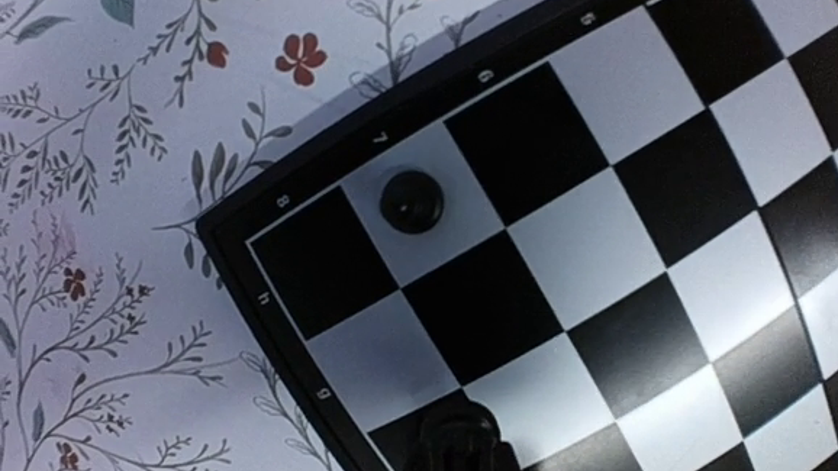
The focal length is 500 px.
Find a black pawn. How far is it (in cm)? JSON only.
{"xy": [413, 197], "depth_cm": 12.1}
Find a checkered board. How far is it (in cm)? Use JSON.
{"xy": [669, 273], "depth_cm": 12.2}
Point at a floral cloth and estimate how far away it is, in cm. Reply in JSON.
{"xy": [195, 19], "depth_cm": 14.4}
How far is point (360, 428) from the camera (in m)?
0.130
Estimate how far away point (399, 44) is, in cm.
14.0
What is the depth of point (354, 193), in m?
0.127
